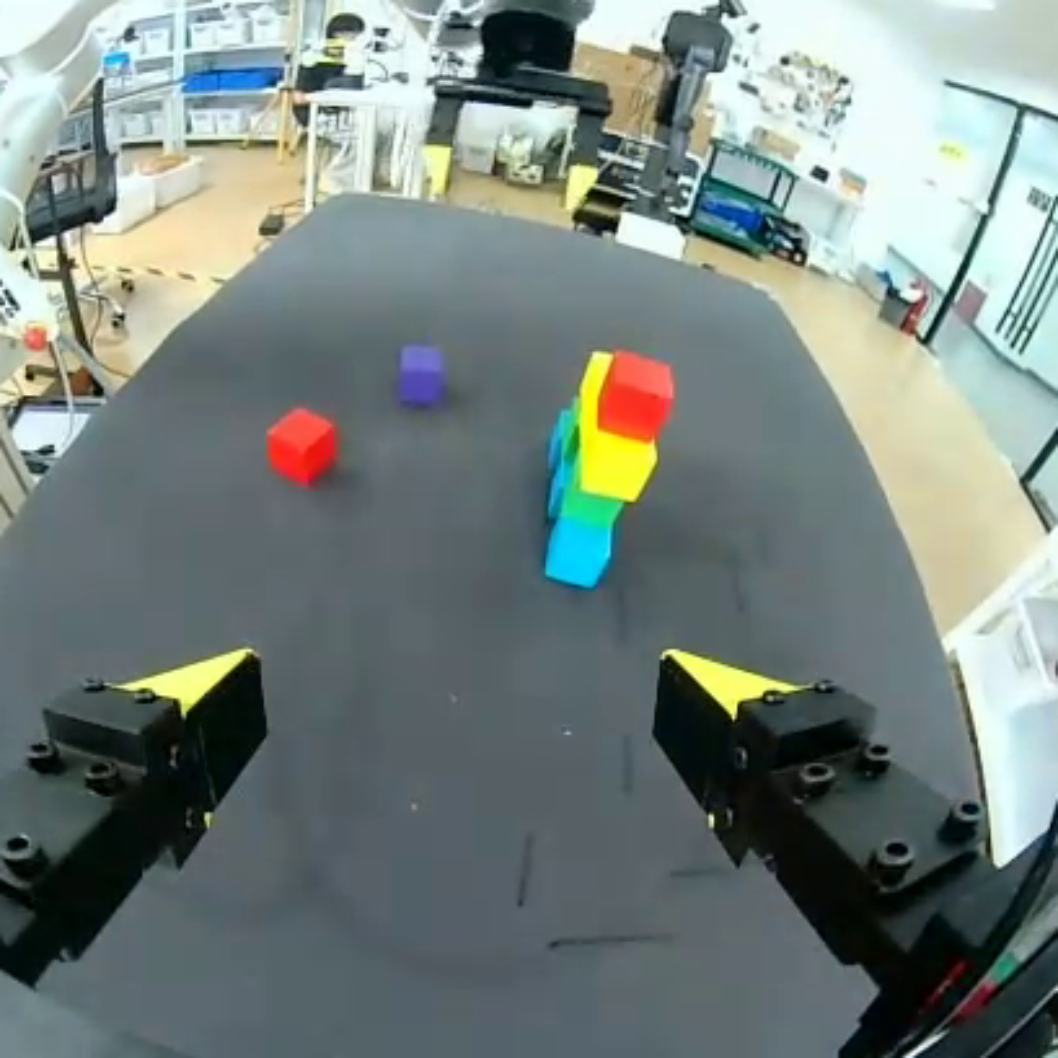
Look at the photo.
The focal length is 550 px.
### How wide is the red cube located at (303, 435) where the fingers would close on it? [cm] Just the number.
4.0

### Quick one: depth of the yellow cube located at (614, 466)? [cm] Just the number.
26.3

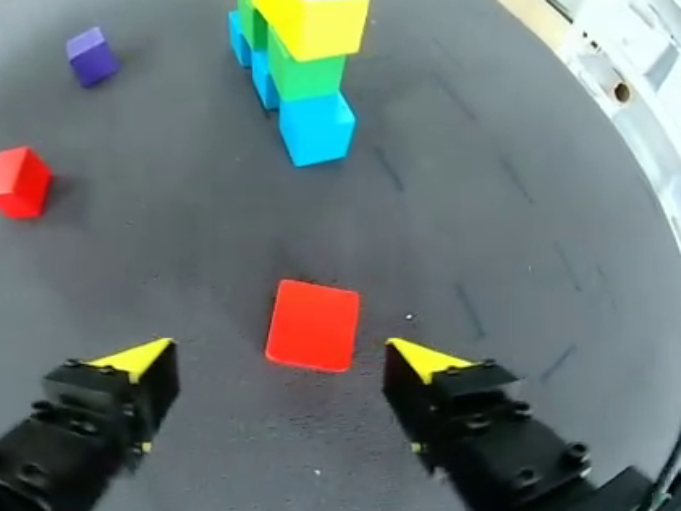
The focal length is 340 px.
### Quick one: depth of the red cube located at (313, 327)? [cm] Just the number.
11.6

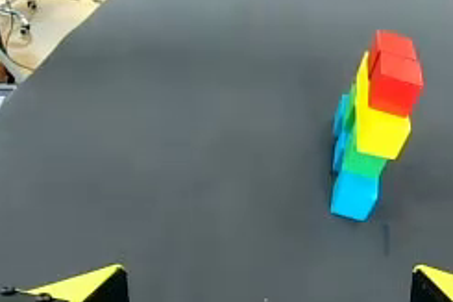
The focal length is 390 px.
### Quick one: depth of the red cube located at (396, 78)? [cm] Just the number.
24.8

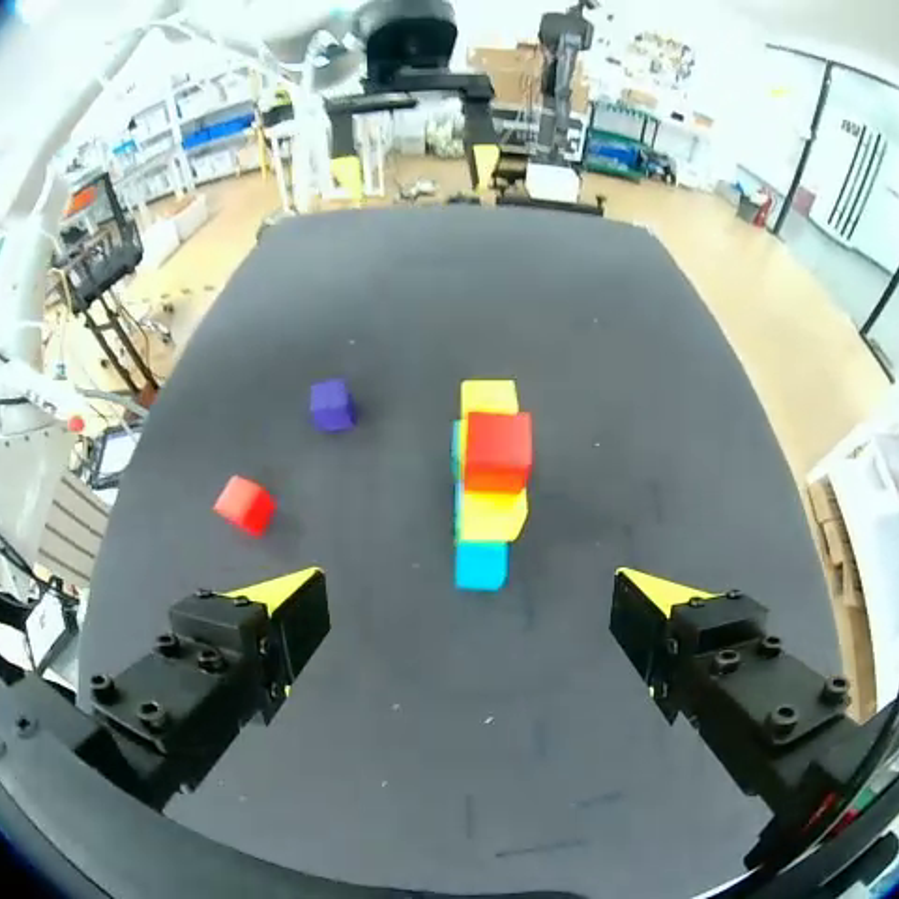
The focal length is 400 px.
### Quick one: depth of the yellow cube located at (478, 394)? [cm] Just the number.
23.2

